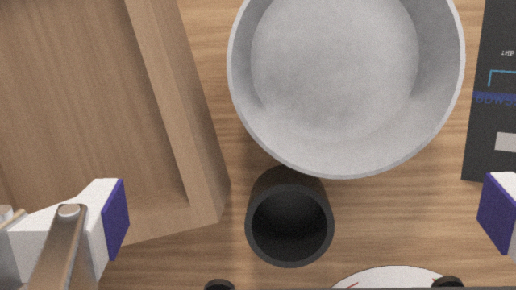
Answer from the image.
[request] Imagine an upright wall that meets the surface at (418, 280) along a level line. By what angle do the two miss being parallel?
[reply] 0°.
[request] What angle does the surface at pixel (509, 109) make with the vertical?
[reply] 68°.
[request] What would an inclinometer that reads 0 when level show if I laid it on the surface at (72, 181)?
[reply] 0°.
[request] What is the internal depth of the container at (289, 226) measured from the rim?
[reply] 2.6 centimetres.
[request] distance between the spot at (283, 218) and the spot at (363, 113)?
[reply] 5.5 centimetres.
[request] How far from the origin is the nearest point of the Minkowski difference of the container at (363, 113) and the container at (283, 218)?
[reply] 0.7 centimetres.
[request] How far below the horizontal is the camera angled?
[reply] 77°.
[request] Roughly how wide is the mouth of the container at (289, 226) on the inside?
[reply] 2.8 centimetres.
